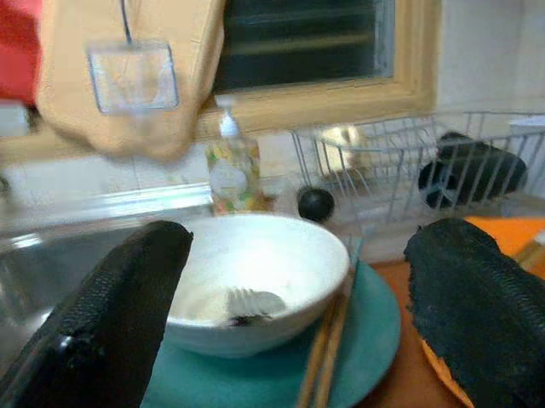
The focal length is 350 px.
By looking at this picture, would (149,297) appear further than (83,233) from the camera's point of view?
No

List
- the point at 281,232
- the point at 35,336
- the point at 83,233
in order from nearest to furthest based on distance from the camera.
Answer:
the point at 35,336, the point at 281,232, the point at 83,233

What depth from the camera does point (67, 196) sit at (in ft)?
2.048

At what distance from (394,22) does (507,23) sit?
20.0 centimetres

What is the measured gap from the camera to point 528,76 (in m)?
0.656

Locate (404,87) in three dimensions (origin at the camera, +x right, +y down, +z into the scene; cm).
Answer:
(26.8, -22.5, 67.4)

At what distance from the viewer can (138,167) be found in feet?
2.044

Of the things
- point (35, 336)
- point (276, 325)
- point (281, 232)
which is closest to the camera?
point (35, 336)

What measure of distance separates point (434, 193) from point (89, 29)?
58.1 cm

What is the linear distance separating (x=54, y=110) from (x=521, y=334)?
26.75 inches

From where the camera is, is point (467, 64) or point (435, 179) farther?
point (467, 64)

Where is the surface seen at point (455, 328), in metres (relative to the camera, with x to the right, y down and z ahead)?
(0.040, 0.028, 0.074)

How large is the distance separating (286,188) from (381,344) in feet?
1.294

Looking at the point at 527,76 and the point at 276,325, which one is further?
the point at 527,76

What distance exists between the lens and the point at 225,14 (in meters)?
0.629

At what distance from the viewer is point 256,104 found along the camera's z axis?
650 millimetres

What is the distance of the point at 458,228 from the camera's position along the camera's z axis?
0.084 meters

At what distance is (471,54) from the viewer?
2.085 ft

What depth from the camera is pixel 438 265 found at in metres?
0.079

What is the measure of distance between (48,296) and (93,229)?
13.2cm

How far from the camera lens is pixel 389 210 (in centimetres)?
40.9

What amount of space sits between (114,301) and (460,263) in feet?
0.233

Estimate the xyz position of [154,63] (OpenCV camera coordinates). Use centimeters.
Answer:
(-18.5, -22.1, 54.5)
